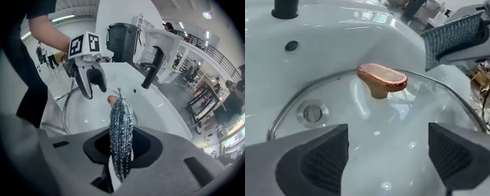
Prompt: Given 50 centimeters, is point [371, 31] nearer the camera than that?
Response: Yes.

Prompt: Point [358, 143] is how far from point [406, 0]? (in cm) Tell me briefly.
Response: Best guess: 350.6 centimeters.

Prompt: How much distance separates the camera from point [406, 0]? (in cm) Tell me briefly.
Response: 232.3 centimeters, roughly.

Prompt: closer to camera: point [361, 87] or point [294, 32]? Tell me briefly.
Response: The closer one is point [294, 32].

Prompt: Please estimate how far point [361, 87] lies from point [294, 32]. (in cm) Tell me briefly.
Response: About 18.4 centimeters.

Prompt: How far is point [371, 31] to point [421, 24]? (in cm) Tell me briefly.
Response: About 302.9 centimeters apart.

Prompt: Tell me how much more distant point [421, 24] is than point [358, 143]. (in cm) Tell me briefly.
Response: Around 218.4 centimeters, I think.

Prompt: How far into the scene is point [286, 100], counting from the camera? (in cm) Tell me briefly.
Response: Looks like 22.2 centimeters.

